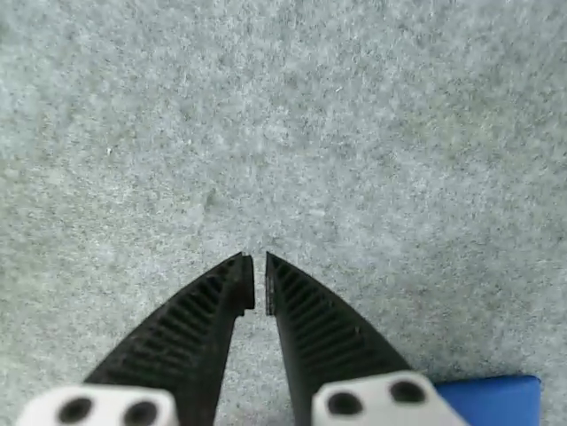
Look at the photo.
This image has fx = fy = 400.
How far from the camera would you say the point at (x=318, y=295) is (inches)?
~4.4 inches.
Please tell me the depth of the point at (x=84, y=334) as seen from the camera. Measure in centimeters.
~24.6 centimeters.
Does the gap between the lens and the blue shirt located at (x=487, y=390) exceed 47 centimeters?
No.
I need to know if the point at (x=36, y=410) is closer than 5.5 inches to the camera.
Yes.
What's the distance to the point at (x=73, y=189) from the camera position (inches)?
~8.2 inches.
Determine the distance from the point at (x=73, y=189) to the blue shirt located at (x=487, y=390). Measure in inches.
~10.4 inches.
